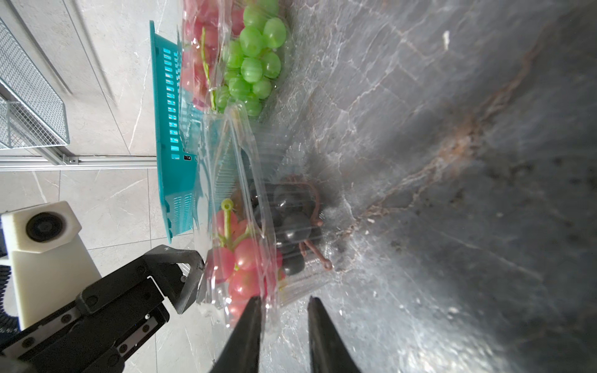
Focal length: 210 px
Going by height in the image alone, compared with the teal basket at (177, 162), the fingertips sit lower.
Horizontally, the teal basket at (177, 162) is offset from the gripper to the left.
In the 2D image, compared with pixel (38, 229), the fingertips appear lower.
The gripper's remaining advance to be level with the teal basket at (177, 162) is 0.18 m.
